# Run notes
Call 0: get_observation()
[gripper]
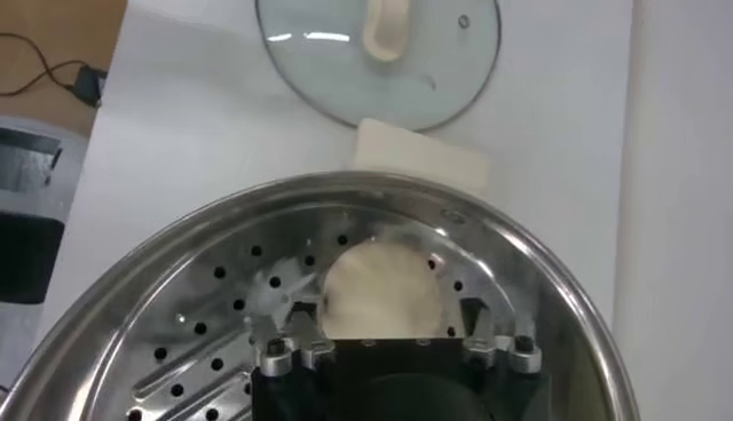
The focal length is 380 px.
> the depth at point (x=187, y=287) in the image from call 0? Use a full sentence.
The distance between the lens and point (x=187, y=287) in the image from call 0 is 21.9 centimeters.
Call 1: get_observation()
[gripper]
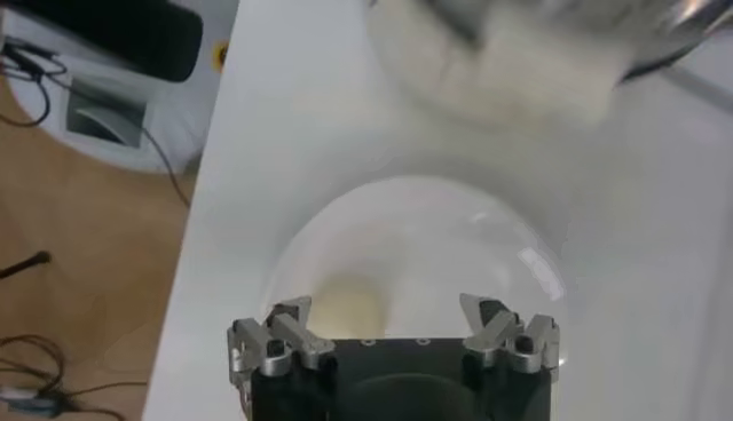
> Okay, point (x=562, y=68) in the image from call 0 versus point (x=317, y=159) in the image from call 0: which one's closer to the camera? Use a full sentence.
Of point (x=562, y=68) in the image from call 0 and point (x=317, y=159) in the image from call 0, the one in front from the camera's view is point (x=317, y=159) in the image from call 0.
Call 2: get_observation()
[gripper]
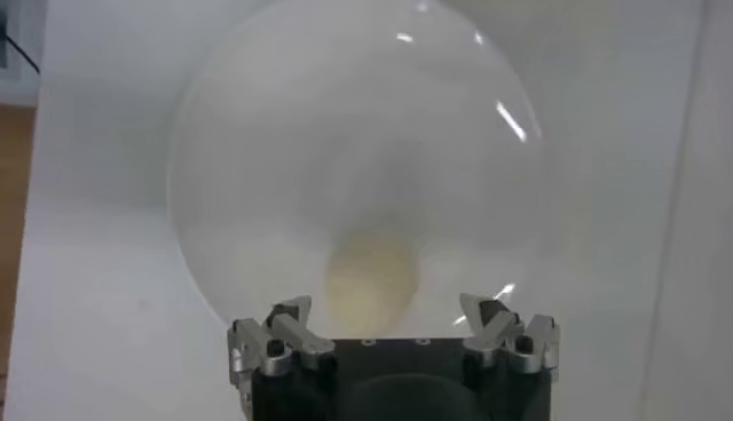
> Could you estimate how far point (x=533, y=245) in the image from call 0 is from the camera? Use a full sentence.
The distance from the camera to point (x=533, y=245) in the image from call 0 is 23.5 centimeters.
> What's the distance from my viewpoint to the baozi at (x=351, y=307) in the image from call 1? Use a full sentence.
The baozi at (x=351, y=307) in the image from call 1 sits 38.4 centimeters from the camera.
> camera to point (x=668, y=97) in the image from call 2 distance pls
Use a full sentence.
Point (x=668, y=97) in the image from call 2 lies at roughly 37.5 centimeters from the camera.
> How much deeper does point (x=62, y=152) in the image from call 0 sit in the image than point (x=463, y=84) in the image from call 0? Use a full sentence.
The distance from the camera to point (x=62, y=152) in the image from call 0 exceeds that to point (x=463, y=84) in the image from call 0 by 37.8 centimeters.
